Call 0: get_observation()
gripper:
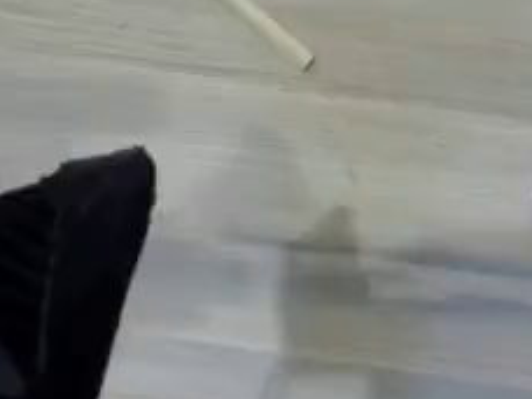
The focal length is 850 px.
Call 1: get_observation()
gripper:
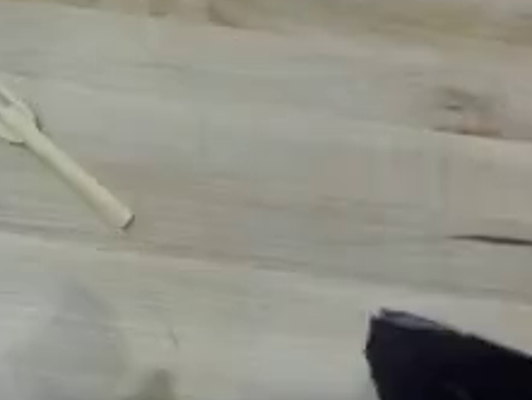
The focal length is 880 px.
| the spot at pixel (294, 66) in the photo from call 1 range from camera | 51.8 centimetres |
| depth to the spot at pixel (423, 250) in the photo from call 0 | 47.3 centimetres |
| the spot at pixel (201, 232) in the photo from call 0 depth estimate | 48.4 centimetres |
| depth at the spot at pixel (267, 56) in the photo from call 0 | 48.6 centimetres |
